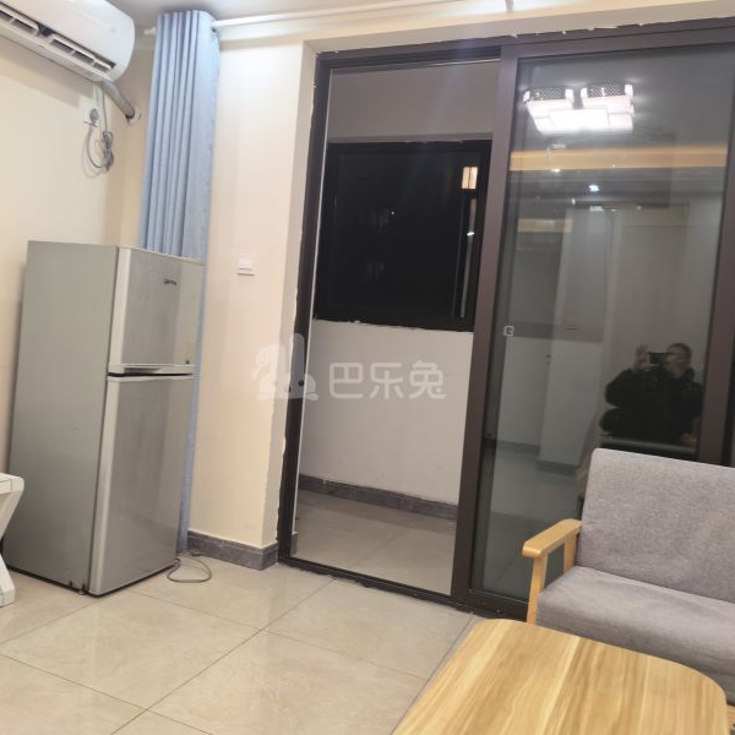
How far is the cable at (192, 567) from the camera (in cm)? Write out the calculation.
Edges: (165, 572), (212, 572)
True size ≈ 19.9 cm
Apparent size = 212 - 165 = 47 px
Focal length ≈ 680 px
Depth = focal length * true size / apparent size = 680 * 19.9 / 47 = 287.9 cm
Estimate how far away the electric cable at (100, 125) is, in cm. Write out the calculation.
Edges: (94, 86), (99, 174)
True size ≈ 41.0 cm
Apparent size = sqrt((99 - 94)^2 + (174 - 86)^2) = 88 px
Depth = focal length * true size / apparent size = 680 * 41.0 / 88 = 316.8 cm
